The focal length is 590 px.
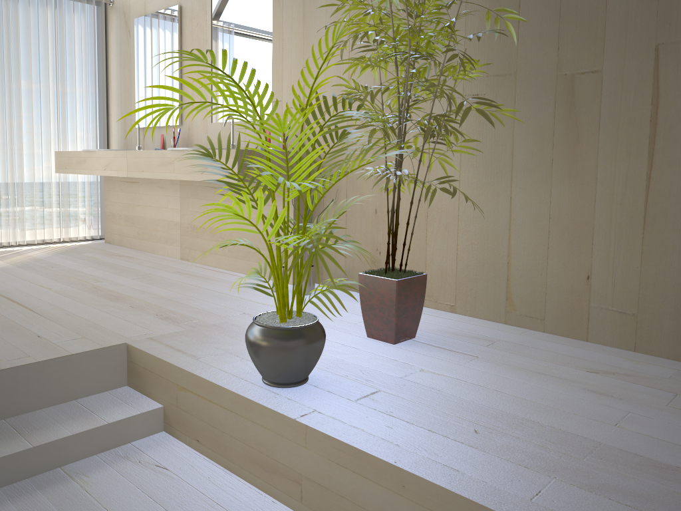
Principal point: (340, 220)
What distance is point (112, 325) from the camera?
252cm

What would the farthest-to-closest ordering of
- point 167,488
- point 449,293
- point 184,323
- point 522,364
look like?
point 449,293 > point 184,323 > point 522,364 > point 167,488

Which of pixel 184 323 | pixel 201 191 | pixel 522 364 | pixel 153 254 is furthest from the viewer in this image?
pixel 153 254

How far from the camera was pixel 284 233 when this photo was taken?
1.79 meters

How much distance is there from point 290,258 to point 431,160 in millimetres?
1212

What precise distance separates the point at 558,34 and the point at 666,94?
0.50 metres

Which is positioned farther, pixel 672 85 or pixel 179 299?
pixel 179 299

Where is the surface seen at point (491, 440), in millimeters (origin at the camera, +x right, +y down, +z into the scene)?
(389, 568, 1520)

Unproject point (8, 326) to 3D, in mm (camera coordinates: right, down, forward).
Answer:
(-1397, 447, 2480)

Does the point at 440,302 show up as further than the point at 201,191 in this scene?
No

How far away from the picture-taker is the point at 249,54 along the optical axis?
12.5 feet

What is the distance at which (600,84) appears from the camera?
7.61 ft

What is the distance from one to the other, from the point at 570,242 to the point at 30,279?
2961mm

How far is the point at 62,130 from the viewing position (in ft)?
15.9

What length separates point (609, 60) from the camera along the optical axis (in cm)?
229

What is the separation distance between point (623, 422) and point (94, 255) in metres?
3.82

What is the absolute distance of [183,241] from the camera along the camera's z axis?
4220 mm

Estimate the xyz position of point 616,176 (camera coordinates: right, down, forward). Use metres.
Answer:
(1.08, -0.17, 2.30)

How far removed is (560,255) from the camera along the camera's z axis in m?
2.47

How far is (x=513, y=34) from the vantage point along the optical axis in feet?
7.34

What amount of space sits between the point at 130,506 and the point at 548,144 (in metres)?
2.02

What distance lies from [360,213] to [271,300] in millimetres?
672

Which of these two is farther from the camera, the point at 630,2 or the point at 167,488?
the point at 630,2
